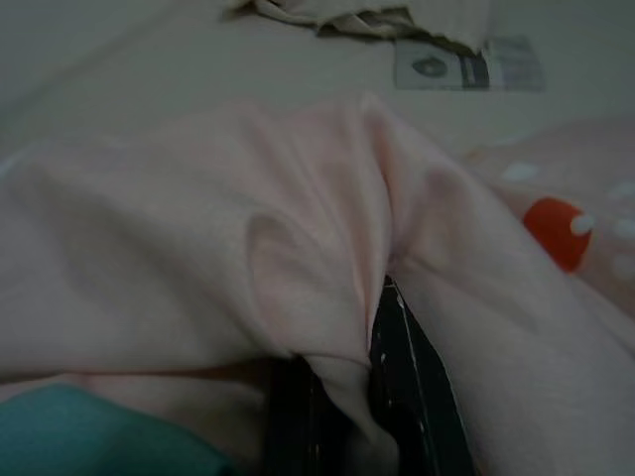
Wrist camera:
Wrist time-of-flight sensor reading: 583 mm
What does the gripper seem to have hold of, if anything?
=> It seems to be pinching a fold of pale pink fabric between its dark jaws.
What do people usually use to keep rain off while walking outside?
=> An umbrella
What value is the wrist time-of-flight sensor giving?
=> 583 mm
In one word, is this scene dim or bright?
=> Dim
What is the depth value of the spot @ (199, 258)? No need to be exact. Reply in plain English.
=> 0.07 m from the camera.
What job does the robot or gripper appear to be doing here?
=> It appears to be grasping and handling a piece of soft fabric, perhaps to move or fold it.
